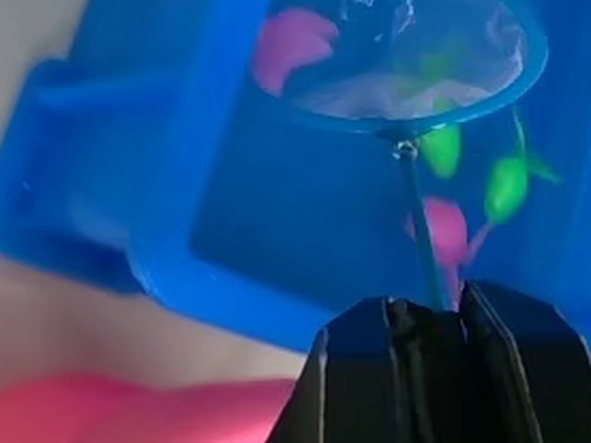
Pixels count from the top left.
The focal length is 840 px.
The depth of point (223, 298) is 13.7 centimetres.
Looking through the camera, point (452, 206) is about 25.0 centimetres away.
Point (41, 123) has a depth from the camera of 18.8 centimetres.
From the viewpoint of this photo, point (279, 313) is 14.8 centimetres away.
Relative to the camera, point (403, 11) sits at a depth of 21.4 centimetres.
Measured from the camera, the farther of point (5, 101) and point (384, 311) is point (5, 101).
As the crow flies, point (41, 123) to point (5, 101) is 0.9 centimetres.
